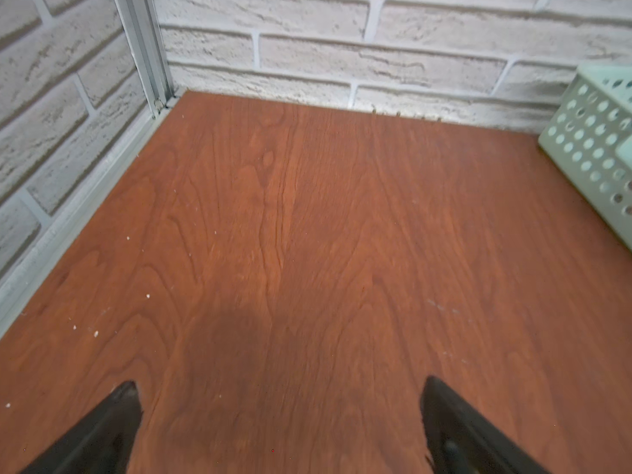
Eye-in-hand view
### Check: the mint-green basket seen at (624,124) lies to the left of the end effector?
No

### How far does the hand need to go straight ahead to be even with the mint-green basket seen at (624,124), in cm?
About 21.8 centimeters

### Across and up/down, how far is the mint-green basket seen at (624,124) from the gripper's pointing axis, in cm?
Right: 32.1 centimeters, up: 4.3 centimeters

